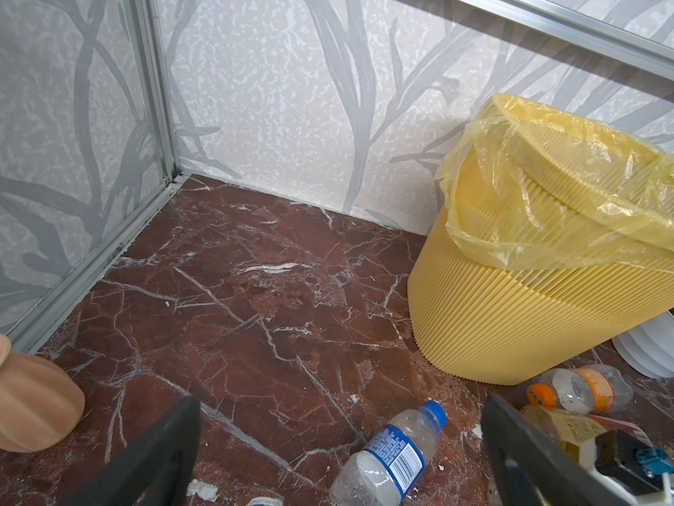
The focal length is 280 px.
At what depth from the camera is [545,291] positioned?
0.891 feet

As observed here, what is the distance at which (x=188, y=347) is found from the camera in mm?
361

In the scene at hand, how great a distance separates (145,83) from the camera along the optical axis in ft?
1.614

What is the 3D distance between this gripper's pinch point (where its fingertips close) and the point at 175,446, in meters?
0.048

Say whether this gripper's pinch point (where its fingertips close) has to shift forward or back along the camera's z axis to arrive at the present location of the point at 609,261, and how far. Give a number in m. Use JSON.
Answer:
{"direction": "forward", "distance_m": 0.132}

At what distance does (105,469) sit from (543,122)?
51.2 centimetres

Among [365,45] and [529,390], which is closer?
[529,390]

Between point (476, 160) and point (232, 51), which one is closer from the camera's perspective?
point (476, 160)

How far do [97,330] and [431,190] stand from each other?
596mm

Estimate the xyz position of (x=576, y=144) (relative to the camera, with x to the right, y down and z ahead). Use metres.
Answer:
(0.339, -0.143, 0.396)

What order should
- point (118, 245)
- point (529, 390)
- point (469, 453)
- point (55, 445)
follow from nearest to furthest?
point (55, 445) → point (469, 453) → point (529, 390) → point (118, 245)

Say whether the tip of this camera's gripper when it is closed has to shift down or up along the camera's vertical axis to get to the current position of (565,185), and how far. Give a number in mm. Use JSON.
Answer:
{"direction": "up", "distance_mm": 100}

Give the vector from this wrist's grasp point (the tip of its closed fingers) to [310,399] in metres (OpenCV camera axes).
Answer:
(-0.033, 0.120, 0.260)

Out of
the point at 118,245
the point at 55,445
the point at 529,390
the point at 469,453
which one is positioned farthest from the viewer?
the point at 118,245

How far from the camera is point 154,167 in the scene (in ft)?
1.913

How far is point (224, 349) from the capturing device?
36.9 centimetres

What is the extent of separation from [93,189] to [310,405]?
45.5 cm

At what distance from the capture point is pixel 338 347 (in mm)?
409

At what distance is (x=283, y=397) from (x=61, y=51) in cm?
48.9

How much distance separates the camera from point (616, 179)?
1.271 ft

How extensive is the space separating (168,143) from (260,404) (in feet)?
1.649

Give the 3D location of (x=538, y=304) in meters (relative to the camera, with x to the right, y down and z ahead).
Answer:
(0.204, 0.049, 0.285)

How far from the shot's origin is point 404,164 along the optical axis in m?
0.574

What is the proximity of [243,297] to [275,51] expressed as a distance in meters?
0.378

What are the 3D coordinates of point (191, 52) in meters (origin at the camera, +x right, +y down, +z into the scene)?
(-0.247, -0.318, 0.481)

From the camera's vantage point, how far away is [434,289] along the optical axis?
0.393 metres
